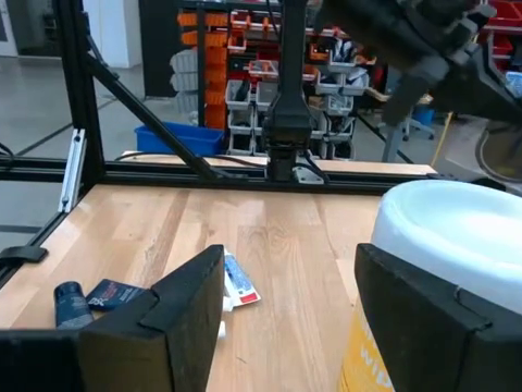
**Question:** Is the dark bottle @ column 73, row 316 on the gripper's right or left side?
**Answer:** Left

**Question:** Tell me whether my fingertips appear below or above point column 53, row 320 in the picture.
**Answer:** Above

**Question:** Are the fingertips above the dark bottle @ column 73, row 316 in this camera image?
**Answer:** Yes

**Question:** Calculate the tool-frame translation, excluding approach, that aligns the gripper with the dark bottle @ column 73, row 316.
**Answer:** 0.197 m left, then 0.184 m down

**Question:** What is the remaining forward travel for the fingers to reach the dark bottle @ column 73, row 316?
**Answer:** Approx. 0.196 m

